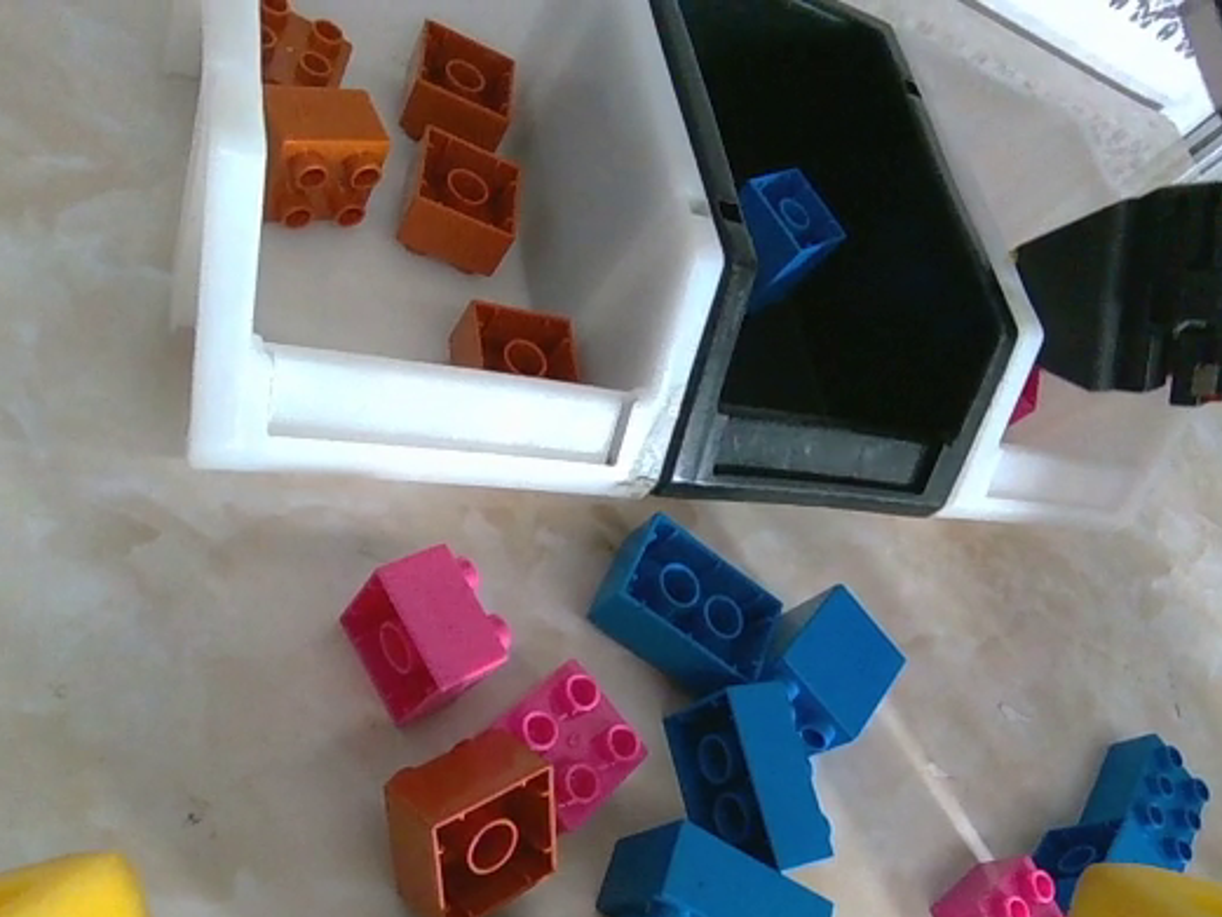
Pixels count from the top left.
**Question:** Hit the blocky pink plastic lego at pixel (418, 627) sideways toward the farthest side edge of the frame. Which way is that, left or right?
**Answer:** right

**Question:** A mislabeled point sits on the blocky pink plastic lego at pixel (418, 627) although it was supposed to mark the blue lego at pixel (686, 892). Is the mistake an offset to the left or right?
**Answer:** left

